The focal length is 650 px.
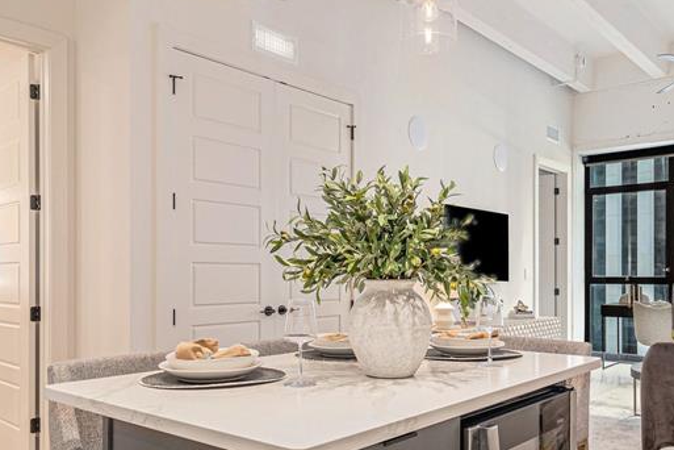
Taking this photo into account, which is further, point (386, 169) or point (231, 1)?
point (386, 169)

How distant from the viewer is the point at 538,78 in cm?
723

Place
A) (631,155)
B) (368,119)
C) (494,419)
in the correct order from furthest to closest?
(631,155) > (368,119) > (494,419)

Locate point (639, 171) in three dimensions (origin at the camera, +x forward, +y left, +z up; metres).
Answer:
(7.81, -3.73, 0.65)

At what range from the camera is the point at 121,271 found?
3.44 meters

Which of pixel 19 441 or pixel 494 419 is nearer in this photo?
pixel 494 419

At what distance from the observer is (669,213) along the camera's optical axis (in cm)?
752

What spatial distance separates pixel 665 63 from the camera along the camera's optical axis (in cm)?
711

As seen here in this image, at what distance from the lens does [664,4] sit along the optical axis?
20.1 ft

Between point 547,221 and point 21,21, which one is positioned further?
point 547,221

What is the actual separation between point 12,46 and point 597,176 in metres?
6.67

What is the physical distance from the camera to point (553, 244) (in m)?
7.86

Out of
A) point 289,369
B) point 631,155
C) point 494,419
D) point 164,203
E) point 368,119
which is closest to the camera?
point 494,419

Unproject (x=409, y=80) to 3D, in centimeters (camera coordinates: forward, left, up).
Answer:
(531, -60, 115)

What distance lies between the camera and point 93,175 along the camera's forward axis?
3692 mm

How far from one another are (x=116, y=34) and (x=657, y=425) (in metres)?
3.50

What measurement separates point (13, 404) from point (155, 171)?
68.5 inches

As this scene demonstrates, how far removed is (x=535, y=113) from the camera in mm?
7208

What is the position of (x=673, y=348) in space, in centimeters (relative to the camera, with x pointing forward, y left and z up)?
(321, -175, -64)

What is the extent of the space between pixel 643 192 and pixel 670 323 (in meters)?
2.79

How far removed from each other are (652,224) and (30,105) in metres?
6.75

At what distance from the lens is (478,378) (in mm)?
1573

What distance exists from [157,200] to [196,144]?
0.41m
